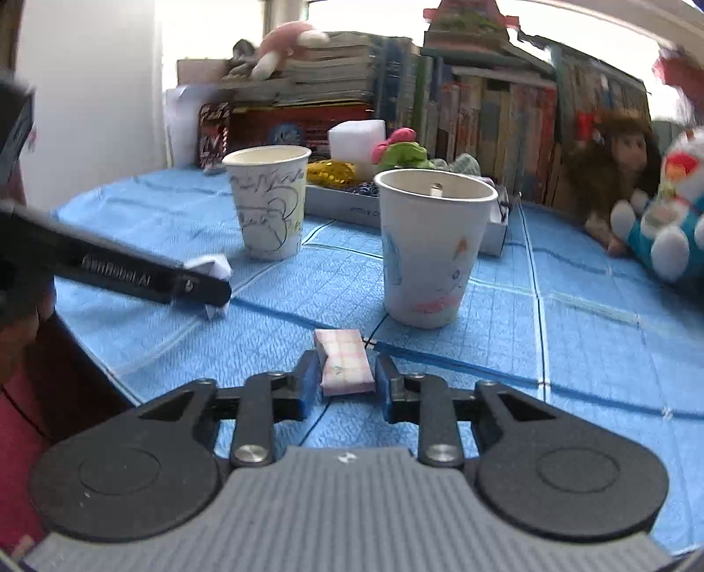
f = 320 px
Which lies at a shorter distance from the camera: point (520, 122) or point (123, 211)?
point (123, 211)
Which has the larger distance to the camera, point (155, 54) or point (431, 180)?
point (155, 54)
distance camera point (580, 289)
0.262 m
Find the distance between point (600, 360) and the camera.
0.178 m
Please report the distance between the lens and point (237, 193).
0.255 m
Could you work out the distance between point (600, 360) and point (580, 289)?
0.107 m
